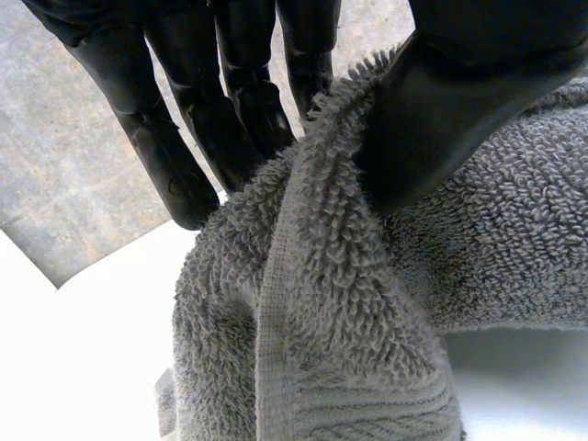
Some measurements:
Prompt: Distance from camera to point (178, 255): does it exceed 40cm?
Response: yes

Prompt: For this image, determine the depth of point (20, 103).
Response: 56.8cm.

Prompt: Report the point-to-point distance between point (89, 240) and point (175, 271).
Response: About 27.2cm, straight-line.

